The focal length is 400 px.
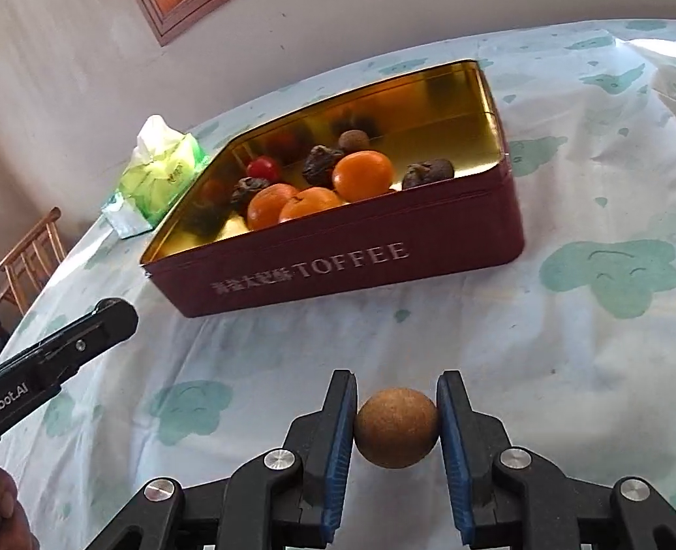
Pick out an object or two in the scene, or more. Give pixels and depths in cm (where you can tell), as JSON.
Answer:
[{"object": "wooden chair", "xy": [30, 258]}, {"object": "brown round longan", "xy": [397, 428], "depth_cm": 10.0}, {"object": "tin", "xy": [346, 268], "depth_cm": 20.1}]

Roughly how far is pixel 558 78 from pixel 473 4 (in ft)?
1.172

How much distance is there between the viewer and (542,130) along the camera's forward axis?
24.0 cm

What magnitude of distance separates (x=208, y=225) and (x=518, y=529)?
314 millimetres

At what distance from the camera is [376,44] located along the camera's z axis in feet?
2.162

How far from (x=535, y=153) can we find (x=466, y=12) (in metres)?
0.488

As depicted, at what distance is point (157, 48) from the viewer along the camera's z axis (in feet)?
2.798

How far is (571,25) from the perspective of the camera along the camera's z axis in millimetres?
396

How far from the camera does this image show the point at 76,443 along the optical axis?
0.758 feet

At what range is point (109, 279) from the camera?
0.409 metres

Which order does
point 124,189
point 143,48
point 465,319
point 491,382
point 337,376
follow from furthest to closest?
point 143,48 → point 124,189 → point 465,319 → point 491,382 → point 337,376

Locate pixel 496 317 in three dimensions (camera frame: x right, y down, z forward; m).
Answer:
(0.067, 0.018, 0.160)

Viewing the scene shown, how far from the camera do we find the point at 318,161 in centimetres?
29.9

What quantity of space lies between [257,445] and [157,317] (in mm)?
164

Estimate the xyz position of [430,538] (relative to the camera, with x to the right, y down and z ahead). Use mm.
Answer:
(28, 87, 110)

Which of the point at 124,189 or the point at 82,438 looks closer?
the point at 82,438

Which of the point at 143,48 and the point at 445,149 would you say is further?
the point at 143,48

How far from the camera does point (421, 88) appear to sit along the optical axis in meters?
0.291
